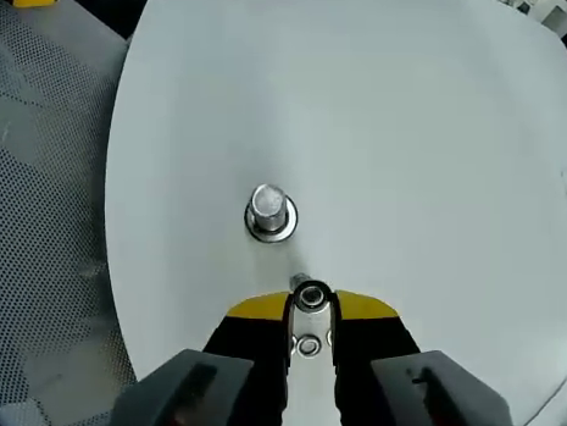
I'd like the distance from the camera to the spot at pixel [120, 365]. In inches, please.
7.0 inches
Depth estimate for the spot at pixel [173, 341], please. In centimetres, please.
17.6 centimetres
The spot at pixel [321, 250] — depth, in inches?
7.6 inches
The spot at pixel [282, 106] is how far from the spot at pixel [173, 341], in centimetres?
21.9 centimetres
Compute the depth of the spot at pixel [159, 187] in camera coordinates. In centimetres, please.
19.7 centimetres
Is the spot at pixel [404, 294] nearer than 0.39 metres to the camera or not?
Yes
